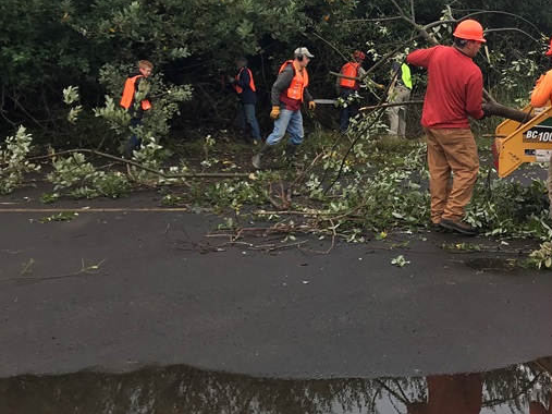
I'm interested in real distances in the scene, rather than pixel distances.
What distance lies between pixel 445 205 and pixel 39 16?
7.29 m

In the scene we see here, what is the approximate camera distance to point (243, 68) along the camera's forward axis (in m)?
12.7

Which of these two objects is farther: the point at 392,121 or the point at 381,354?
the point at 392,121

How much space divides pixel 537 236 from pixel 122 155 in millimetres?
6855

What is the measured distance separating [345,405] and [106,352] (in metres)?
1.67

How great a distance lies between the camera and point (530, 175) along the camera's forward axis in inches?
366

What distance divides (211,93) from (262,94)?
1022mm

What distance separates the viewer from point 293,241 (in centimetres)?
692

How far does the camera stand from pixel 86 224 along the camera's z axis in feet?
25.9

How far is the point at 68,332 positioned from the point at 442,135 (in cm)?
372

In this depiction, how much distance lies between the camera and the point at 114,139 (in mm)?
12509

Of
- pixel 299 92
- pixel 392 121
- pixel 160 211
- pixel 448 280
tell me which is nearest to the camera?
pixel 448 280

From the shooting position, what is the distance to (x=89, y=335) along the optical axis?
4.97 m

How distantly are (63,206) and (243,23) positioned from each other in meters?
4.49

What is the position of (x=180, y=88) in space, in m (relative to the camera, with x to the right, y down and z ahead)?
(-1.45, -1.81, 11.04)

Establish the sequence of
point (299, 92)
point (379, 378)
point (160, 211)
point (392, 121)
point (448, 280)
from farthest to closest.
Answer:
point (392, 121) → point (299, 92) → point (160, 211) → point (448, 280) → point (379, 378)

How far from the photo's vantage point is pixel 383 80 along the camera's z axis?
41.1 ft

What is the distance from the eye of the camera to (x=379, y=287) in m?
5.59

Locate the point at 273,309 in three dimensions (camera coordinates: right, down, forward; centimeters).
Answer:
(-1, 75, 524)

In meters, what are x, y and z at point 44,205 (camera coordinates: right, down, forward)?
(-2.76, -0.03, 8.86)

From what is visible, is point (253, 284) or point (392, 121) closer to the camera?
point (253, 284)

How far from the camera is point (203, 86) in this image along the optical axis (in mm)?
13815

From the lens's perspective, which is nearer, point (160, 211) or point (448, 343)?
point (448, 343)
